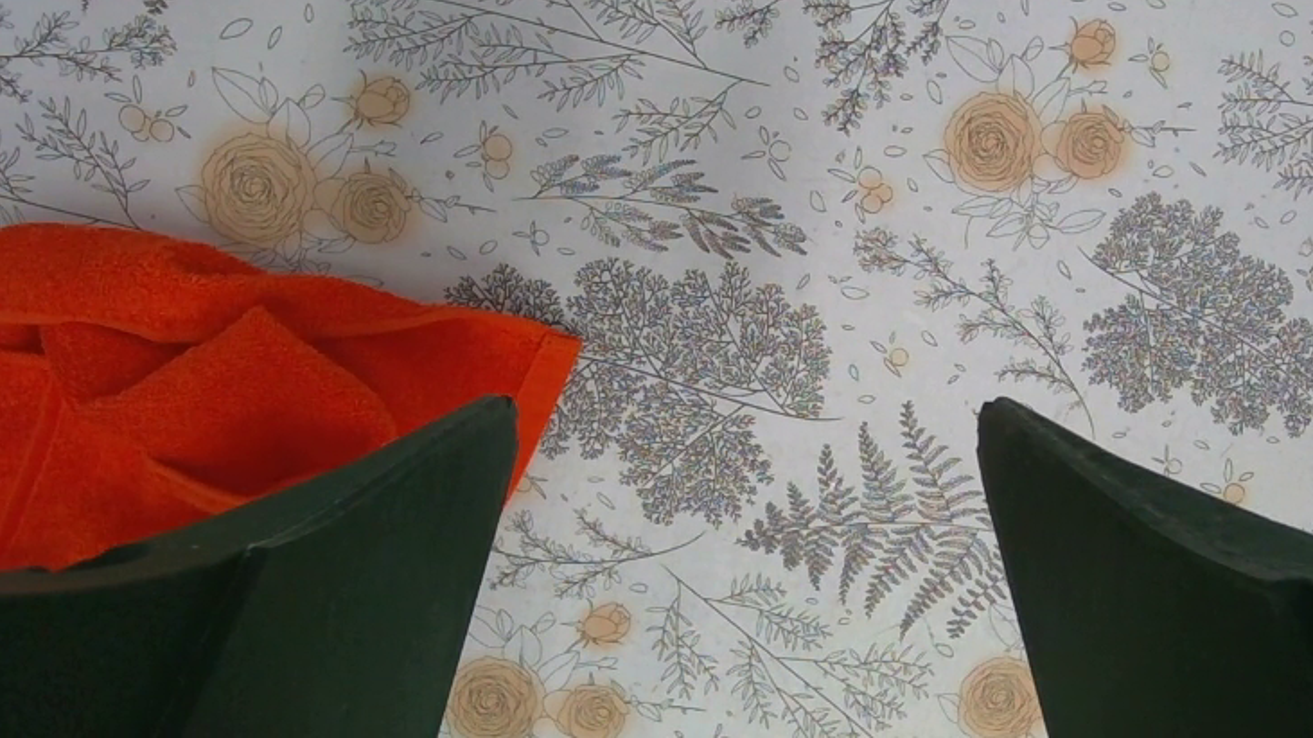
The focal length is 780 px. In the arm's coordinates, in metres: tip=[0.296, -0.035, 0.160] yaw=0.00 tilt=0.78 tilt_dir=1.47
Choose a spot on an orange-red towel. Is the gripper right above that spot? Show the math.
Orange-red towel: pixel (203, 377)
Spot straight below the gripper: (714, 325)
Error right in the picture ~ -0.161 m
Error up in the picture ~ -0.009 m
Picture right, in the arm's axes = (cos(yaw), sin(yaw)) = (cos(0.00), sin(0.00)) = (1.000, 0.000)
Picture up, in the arm's axes = (-sin(yaw), cos(yaw)) = (0.000, 1.000)
Move = error right * picture right + error up * picture up = -0.161 * (1.000, 0.000) + (-0.009) * (0.000, 1.000) = (-0.161, -0.009) m
Target = tip + move = (0.296, -0.035) + (-0.161, -0.009) = (0.135, -0.044) m
Length of the move = sqrt((-0.161)**2 + (-0.009)**2) = 0.161 m
Lined up (within 0.02 m)? 0.161 >= 0.02, so no
